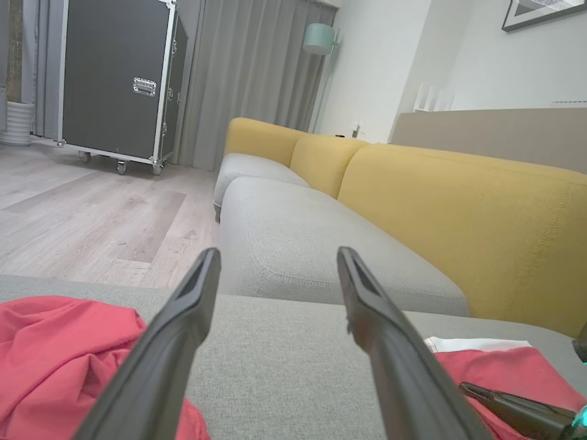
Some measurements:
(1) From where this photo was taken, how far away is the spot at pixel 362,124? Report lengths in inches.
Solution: 90.0 inches
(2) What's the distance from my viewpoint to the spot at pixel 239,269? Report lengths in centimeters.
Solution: 65.6 centimeters
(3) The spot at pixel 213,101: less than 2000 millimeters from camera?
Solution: nope
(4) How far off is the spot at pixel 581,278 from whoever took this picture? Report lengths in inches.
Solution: 27.5 inches
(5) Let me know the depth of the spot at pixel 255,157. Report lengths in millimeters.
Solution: 2546 millimeters
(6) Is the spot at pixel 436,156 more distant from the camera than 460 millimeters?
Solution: yep
